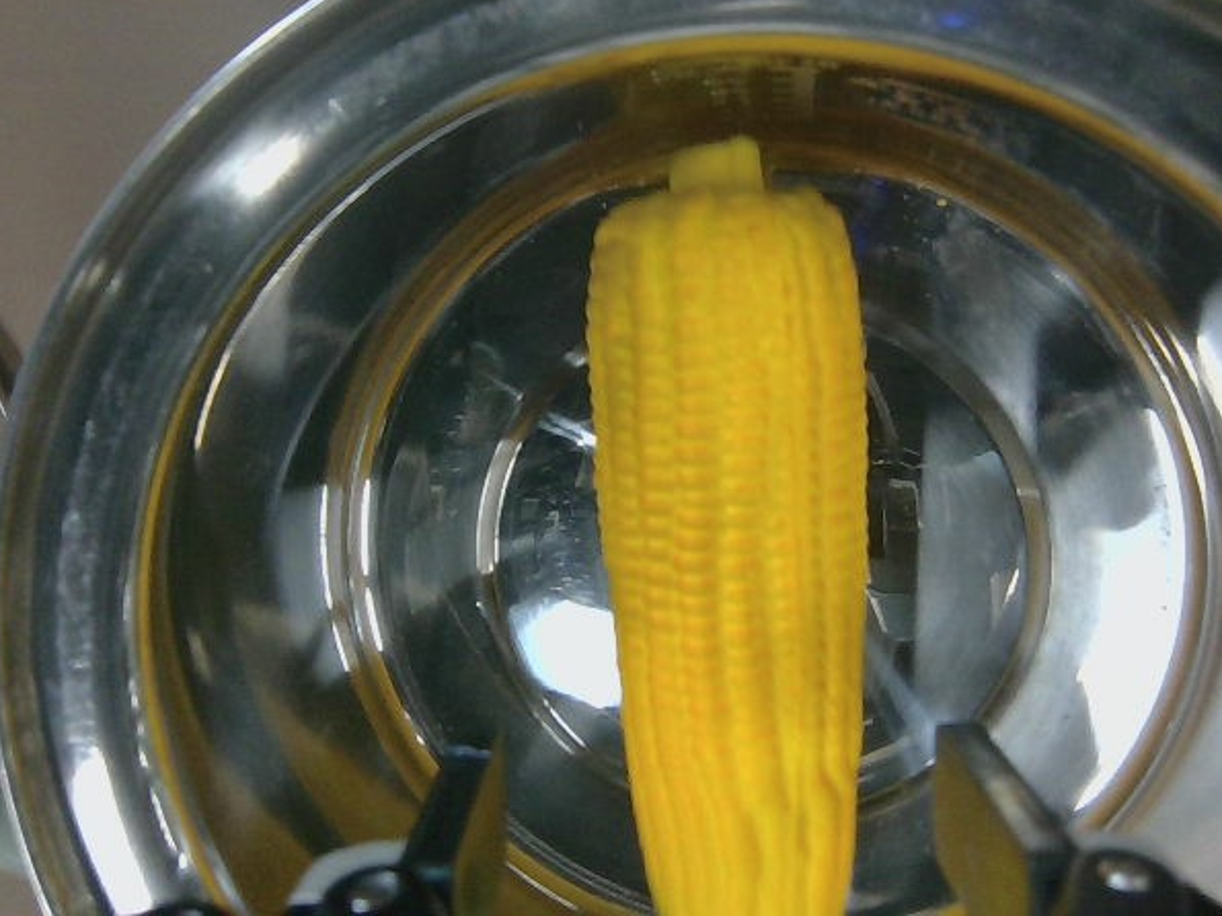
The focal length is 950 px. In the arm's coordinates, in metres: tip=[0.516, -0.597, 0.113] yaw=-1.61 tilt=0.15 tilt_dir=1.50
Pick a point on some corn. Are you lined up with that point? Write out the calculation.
Corn: at (726, 341)
Going straight down, the gripper lands at: (722, 733)
Gap right in the picture ≈ 0.002 m
Gap up in the picture ≈ 0.072 m
Picture right, in the arm's axes = (cos(yaw), sin(yaw)) = (cos(-1.61), sin(-1.61)) = (-0.039, -0.999)
Picture up, in the arm's axes = (-sin(yaw), cos(yaw)) = (0.999, -0.039)
Move = gap right · picture right + gap up · picture up = 0.002 · (-0.039, -0.999) + 0.072 · (0.999, -0.039) = (0.072, -0.005) m
Target = tip + move = (0.516, -0.597) + (0.072, -0.005) = (0.588, -0.602) m
Length of the move = √(0.072² + (-0.005)²) = 0.072 m
Lined up (within 0.02 m)? 0.072 ≥ 0.02, so no
